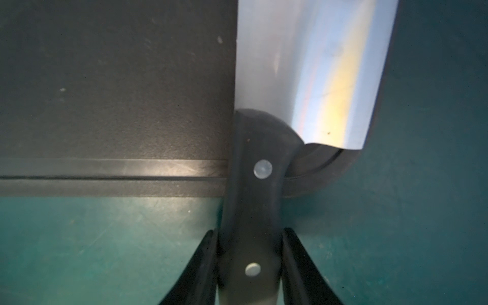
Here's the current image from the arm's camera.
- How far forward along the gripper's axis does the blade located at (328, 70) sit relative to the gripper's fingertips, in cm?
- approx. 1.6 centimeters
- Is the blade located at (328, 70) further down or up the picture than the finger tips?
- up
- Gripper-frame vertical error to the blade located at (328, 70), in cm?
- up 8.3 centimeters
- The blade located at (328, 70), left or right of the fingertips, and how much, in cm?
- right 3.1 centimeters
